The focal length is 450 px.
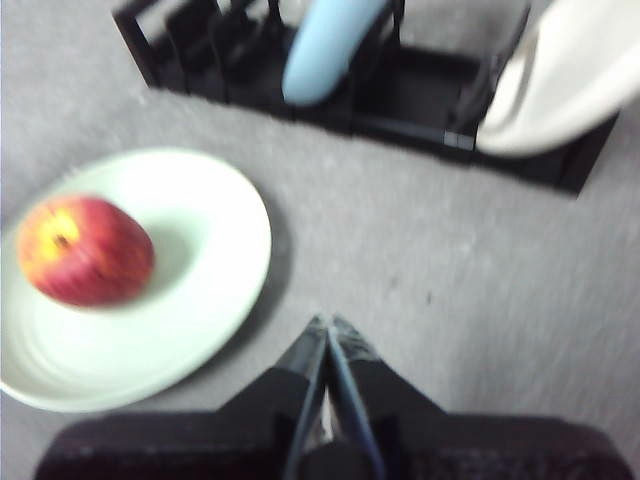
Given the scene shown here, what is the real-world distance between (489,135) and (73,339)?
0.32m

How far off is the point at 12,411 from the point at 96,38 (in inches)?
16.07

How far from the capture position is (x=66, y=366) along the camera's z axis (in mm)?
279

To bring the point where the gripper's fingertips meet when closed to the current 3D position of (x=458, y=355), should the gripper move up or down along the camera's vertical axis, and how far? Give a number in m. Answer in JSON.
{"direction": "down", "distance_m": 0.043}

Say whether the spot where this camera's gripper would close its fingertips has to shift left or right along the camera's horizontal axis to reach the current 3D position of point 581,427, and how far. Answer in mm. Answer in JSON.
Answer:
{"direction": "right", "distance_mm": 32}

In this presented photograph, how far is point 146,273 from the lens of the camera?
0.28 m

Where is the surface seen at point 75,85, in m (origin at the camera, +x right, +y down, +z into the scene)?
(-0.256, -0.155, 0.459)

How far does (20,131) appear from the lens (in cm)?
42.7

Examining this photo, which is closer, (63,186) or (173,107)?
(63,186)

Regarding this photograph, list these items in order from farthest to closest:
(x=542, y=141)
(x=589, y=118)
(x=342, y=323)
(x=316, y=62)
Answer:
(x=316, y=62), (x=542, y=141), (x=589, y=118), (x=342, y=323)

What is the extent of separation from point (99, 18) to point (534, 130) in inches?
20.25

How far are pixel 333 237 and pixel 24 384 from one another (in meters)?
0.21

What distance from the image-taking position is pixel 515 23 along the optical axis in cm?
44.6

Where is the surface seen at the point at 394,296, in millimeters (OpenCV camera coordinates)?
(43, 38, 293)

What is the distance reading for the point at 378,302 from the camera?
29.2 centimetres

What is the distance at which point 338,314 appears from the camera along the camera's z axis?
29.0 cm

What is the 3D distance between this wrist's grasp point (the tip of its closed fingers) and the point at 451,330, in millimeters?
164

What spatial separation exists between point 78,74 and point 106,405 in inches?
14.62

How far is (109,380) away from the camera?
0.884 ft

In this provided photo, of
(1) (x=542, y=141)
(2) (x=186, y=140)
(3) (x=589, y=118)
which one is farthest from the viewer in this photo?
(2) (x=186, y=140)

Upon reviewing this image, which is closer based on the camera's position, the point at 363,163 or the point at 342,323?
the point at 342,323

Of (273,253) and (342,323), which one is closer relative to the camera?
(342,323)

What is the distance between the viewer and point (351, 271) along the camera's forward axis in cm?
30.7

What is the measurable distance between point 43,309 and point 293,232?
0.17 m

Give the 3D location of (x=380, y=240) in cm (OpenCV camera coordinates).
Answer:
(3.7, 0.1, 31.9)

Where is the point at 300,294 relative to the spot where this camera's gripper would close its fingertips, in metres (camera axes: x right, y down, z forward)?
(-0.018, 0.012, 0.168)

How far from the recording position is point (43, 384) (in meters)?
0.26
